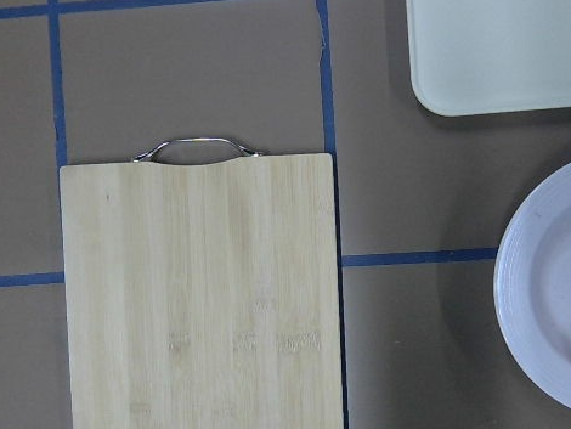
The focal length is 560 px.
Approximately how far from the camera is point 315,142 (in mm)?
500

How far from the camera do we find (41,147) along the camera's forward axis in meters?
0.530

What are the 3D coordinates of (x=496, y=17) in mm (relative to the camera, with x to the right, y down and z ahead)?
(180, -168, 480)

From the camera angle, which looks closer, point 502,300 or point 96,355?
point 502,300

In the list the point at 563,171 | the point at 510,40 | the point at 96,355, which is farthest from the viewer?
the point at 96,355

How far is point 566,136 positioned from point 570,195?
0.060 m

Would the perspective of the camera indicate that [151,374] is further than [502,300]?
Yes

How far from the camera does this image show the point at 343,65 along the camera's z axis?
49.9 cm

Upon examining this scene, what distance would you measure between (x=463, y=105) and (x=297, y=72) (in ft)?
0.483

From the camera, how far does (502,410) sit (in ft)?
1.561

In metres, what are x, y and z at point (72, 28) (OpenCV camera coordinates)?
(-0.190, -0.166, 0.529)

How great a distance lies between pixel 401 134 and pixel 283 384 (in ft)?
0.797

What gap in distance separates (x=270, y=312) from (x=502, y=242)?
20.5 cm

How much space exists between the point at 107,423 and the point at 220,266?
0.577 feet

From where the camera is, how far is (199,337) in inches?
19.72

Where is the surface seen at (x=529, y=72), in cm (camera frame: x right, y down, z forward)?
(20.8, -12.1, 47.6)

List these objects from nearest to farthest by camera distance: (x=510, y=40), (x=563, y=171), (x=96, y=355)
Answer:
(x=563, y=171)
(x=510, y=40)
(x=96, y=355)

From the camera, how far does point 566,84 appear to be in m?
0.473

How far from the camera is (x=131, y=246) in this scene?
51.1 cm

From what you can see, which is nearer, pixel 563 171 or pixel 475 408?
pixel 563 171

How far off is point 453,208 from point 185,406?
0.295 m

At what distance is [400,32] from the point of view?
0.493 meters

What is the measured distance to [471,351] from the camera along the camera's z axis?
480mm
